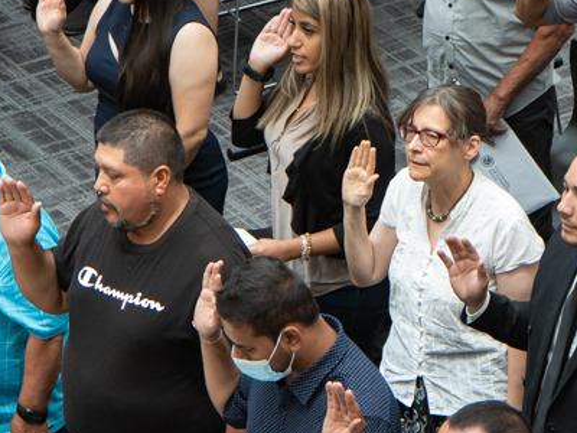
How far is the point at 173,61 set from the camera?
9261 mm

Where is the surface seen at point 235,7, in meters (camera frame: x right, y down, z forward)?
(-0.23, -0.91, 13.72)

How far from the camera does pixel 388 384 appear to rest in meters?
7.45

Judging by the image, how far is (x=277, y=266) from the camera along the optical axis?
6.92 m

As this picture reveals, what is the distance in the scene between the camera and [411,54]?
13.5 m

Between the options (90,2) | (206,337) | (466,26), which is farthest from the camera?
(90,2)

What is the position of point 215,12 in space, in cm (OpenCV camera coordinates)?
(-30, -83, 1277)

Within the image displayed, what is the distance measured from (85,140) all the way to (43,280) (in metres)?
4.93

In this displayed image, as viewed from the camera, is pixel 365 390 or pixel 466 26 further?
pixel 466 26

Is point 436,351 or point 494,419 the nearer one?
point 494,419

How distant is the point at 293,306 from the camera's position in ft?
22.4

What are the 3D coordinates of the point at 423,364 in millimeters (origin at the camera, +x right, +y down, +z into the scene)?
(339, 372, 7896)

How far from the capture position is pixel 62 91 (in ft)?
44.8

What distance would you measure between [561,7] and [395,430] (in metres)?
3.04

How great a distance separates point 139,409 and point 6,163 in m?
5.06

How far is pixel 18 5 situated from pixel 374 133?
255 inches

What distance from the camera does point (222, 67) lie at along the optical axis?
1367 cm

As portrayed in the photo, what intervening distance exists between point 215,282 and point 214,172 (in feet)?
7.86

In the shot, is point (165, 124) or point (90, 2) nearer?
point (165, 124)

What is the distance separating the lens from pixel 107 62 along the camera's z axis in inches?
377

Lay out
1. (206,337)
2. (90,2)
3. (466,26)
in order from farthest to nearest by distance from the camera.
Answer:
(90,2) → (466,26) → (206,337)

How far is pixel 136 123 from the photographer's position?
7.89 m

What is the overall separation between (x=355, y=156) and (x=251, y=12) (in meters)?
6.29
